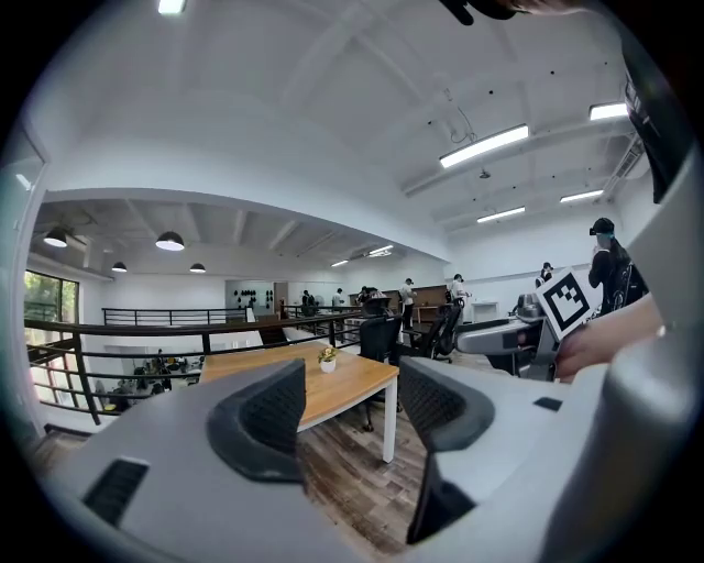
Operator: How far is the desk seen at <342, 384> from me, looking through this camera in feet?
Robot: 2.4 ft.
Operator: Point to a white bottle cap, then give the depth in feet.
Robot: No white bottle cap visible.
